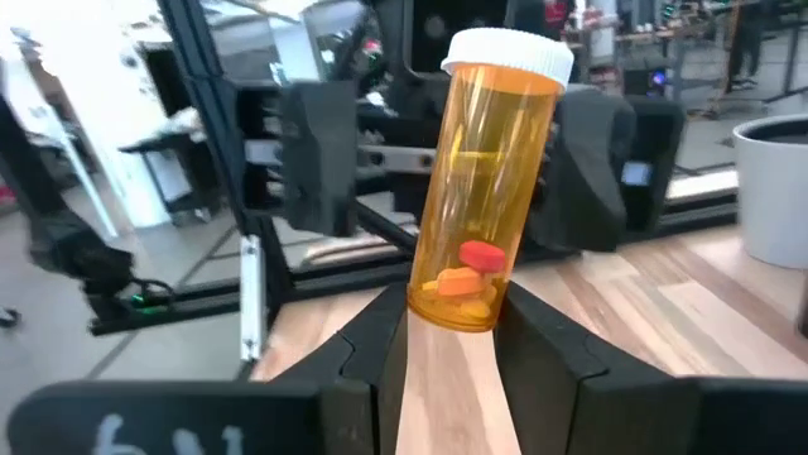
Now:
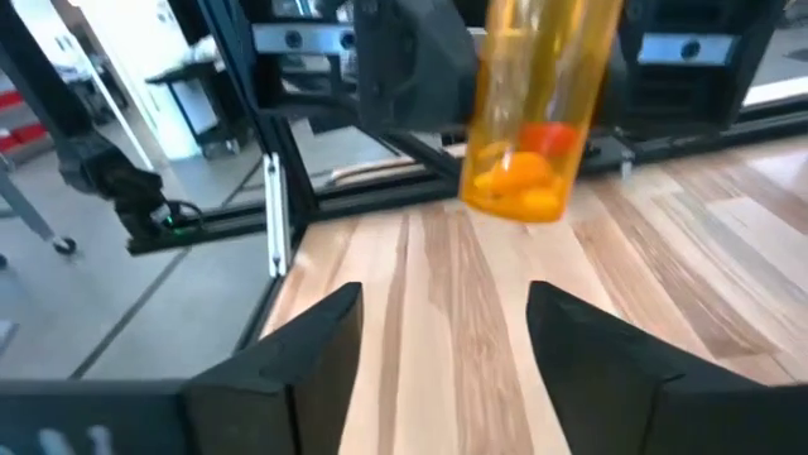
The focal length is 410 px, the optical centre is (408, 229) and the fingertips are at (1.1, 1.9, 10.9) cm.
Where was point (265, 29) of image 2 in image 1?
[257, 144]
